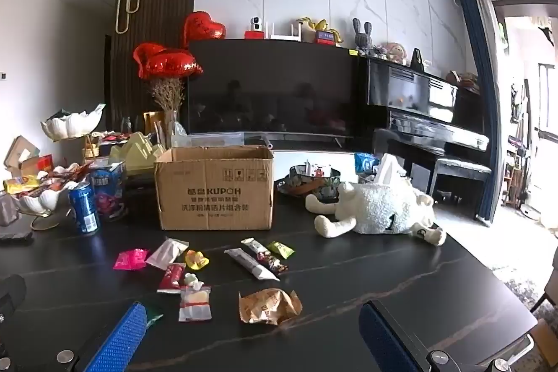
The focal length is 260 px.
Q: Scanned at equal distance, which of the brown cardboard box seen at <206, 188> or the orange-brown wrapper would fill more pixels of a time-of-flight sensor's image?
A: the brown cardboard box
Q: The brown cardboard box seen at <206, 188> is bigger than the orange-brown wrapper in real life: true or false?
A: true
